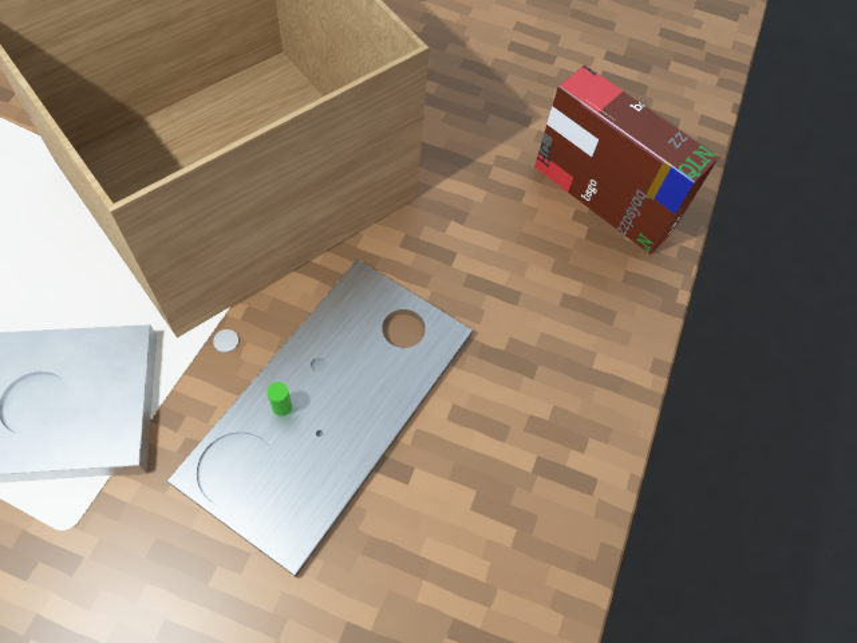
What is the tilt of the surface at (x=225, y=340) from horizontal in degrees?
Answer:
0°
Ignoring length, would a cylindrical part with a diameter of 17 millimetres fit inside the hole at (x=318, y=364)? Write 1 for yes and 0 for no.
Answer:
0
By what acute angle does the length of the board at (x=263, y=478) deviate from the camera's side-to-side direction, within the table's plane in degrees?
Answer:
56°
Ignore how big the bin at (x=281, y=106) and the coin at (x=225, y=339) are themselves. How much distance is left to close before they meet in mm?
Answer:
13 millimetres
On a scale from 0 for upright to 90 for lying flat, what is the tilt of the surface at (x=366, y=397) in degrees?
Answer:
90°
